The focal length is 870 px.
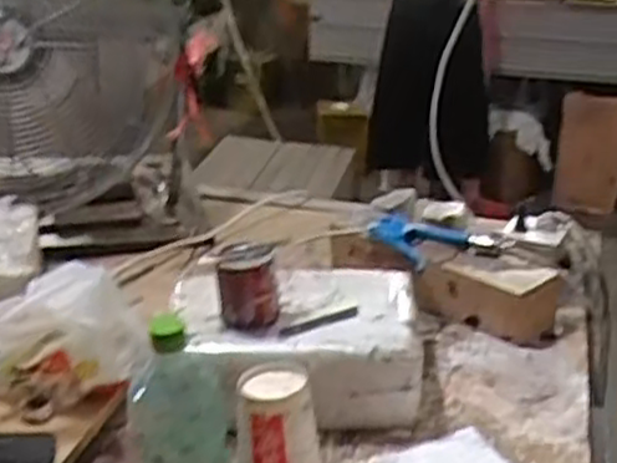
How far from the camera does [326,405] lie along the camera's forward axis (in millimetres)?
895

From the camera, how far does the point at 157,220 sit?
136.7cm

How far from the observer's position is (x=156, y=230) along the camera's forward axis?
135.7 centimetres

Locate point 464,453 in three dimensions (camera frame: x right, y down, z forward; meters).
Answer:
(0.154, 0.219, 0.863)

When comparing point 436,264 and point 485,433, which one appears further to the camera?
point 436,264

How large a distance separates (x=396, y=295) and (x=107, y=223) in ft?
1.774

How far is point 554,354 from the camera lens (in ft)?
3.326

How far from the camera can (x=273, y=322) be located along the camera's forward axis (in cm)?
93.9

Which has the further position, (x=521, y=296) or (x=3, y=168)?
(x=3, y=168)

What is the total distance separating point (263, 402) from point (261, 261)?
18.4 cm

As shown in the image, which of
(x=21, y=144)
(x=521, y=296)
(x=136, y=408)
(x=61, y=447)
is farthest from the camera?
(x=21, y=144)

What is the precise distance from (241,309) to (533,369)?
337 mm

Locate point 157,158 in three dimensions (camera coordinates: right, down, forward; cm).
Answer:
(-29.3, -14.2, 170.7)

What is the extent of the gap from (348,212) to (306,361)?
580 mm

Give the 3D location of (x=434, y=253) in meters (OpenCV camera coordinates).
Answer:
(0.164, 0.028, 1.129)

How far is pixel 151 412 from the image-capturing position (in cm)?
73.0

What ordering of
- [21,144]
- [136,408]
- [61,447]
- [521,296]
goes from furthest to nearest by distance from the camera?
[21,144] > [521,296] > [61,447] > [136,408]

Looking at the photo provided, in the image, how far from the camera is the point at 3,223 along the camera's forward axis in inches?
47.45

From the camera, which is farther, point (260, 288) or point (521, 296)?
point (521, 296)

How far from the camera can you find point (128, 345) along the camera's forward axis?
978 millimetres

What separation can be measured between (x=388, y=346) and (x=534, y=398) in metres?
0.182

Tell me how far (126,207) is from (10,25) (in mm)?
330

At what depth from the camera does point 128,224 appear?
1354 millimetres
